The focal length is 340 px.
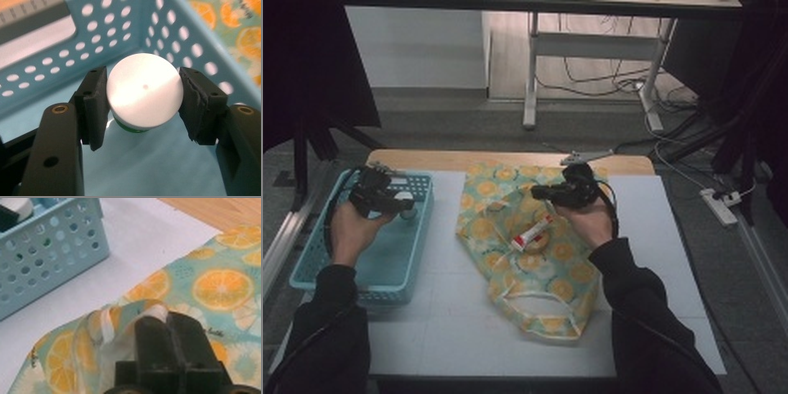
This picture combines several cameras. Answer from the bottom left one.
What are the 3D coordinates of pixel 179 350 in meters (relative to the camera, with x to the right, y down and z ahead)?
(0.013, 0.015, 0.090)

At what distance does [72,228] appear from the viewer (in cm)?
33.3

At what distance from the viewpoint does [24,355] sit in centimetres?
30.3

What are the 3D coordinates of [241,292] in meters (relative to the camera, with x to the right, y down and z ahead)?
(0.094, -0.003, 0.292)

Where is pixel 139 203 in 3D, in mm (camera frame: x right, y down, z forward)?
(12, -116, 443)

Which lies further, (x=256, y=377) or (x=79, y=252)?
(x=79, y=252)

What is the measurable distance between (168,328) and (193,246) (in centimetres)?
26.3

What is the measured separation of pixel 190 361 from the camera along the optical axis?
8.4 centimetres

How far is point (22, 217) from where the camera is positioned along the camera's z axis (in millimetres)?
331

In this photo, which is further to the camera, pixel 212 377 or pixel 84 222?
pixel 84 222

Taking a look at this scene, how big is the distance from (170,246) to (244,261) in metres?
0.085

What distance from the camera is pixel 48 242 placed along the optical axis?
0.324 m

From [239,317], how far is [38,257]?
18.8 centimetres

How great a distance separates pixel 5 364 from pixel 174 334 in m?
0.239

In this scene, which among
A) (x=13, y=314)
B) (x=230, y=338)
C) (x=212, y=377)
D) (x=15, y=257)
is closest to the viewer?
(x=212, y=377)

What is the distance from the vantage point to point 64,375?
9.36 inches

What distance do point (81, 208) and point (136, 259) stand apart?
0.078 meters

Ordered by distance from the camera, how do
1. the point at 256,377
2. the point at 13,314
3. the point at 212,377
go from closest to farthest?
the point at 212,377 < the point at 256,377 < the point at 13,314

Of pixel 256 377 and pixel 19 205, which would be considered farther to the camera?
pixel 19 205

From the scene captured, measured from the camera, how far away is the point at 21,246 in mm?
309

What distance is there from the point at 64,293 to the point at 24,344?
67 millimetres

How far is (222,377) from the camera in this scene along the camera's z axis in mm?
81

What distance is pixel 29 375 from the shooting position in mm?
245
